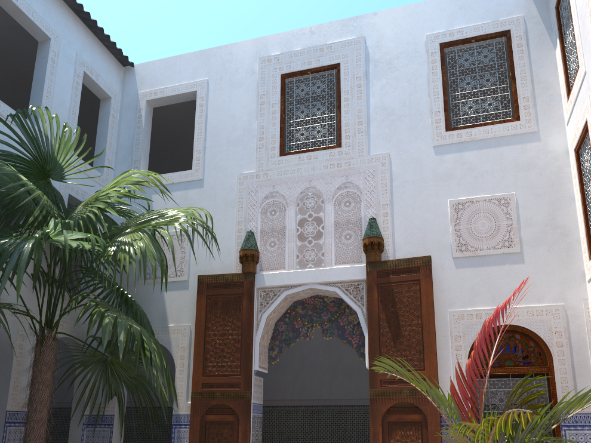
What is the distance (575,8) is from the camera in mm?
4292

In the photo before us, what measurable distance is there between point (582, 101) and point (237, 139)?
322 centimetres

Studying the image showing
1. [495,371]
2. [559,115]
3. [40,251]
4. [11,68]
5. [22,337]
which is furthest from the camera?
[11,68]

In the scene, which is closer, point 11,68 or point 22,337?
point 22,337

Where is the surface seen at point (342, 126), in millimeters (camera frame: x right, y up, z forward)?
(467, 931, 5409)

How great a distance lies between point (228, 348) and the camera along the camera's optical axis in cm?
477

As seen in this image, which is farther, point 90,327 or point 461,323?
point 461,323

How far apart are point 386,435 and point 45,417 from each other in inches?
107

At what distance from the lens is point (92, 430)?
16.3 feet

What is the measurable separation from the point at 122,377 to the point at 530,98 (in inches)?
182

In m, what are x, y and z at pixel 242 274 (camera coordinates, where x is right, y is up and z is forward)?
(-0.52, -0.51, 5.03)

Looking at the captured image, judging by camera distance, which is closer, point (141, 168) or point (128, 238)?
point (128, 238)

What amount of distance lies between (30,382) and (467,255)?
3780mm

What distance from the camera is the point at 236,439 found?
175 inches

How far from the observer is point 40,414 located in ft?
12.6

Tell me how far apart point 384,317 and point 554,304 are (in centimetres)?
137

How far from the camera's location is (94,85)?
239 inches

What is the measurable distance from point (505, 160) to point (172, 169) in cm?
571

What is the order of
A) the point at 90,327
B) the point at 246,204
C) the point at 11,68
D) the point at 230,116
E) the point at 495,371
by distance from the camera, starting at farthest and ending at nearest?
the point at 11,68 > the point at 230,116 > the point at 246,204 > the point at 495,371 > the point at 90,327

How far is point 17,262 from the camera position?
3.81m

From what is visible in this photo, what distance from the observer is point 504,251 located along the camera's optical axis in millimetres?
4474

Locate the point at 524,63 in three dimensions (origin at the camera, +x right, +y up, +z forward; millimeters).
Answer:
(2106, 1431, 5087)

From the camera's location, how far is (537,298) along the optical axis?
426cm
